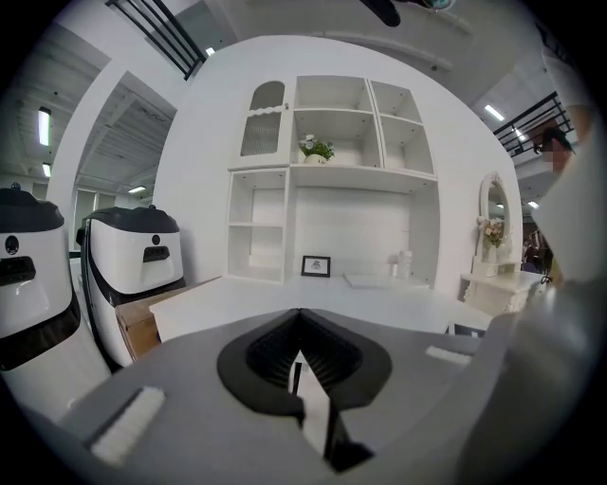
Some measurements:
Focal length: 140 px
Q1. camera to the spot at pixel 403,278 distance pls
Use inches.
A1. 25.8 inches.

Q2. From the camera's point of view, which is nearer: the spot at pixel 205,303 or the spot at pixel 358,279?
A2. The spot at pixel 205,303.

Q3. Is the spot at pixel 203,184 more in the foreground than the spot at pixel 397,204? True or false?
A3. False.

